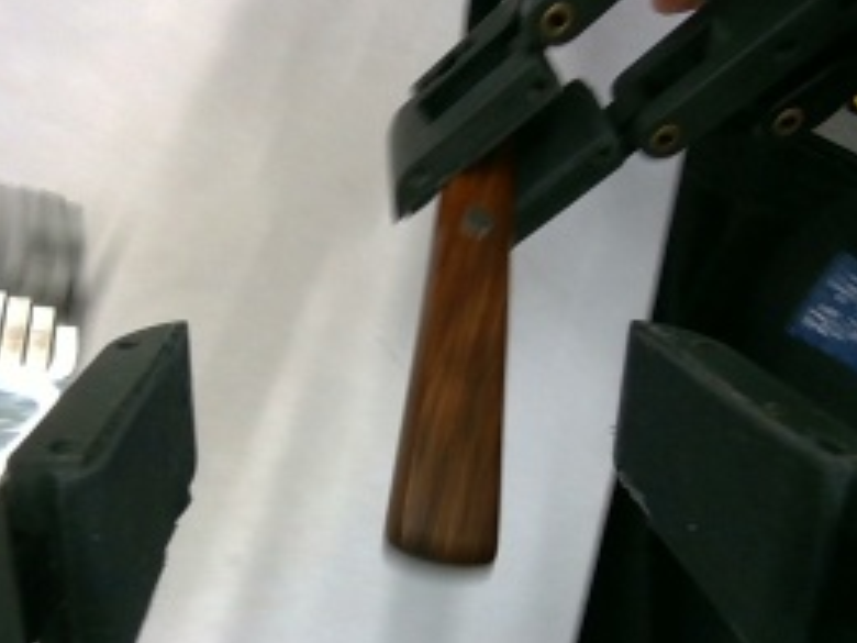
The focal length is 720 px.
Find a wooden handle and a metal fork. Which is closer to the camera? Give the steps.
Wooden handle: at (443, 506), depth ≈ 10.7 cm
Metal fork: at (21, 357), depth ≈ 17.5 cm
Compare the depths: 10.7 < 17.5
Closer: wooden handle
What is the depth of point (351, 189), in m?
0.200
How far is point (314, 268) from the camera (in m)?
0.193
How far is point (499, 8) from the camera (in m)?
0.132
